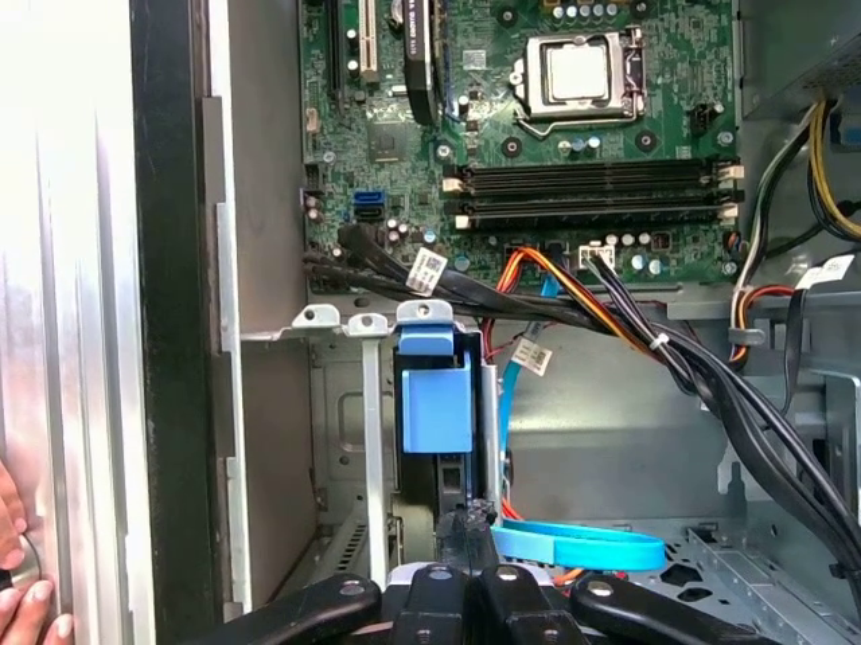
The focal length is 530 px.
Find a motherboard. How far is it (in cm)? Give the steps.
Position in the image: (476, 128)
Opposite edges: (304, 143), (735, 143)
Apparent size = 735 - 304 = 431 px
True size ≈ 24.3 cm
Depth = focal length × true size / apparent size = 530 × 24.3 / 431 = 29.9 cm
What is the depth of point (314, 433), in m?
0.321
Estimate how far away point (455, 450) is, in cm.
16.6
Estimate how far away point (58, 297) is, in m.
0.334
